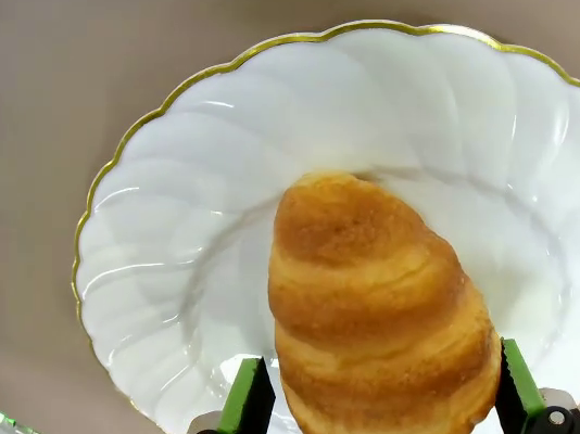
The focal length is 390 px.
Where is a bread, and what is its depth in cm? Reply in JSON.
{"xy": [387, 343], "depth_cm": 8.8}
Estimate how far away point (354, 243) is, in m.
0.08
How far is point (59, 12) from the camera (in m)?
0.07
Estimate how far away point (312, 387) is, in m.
0.10
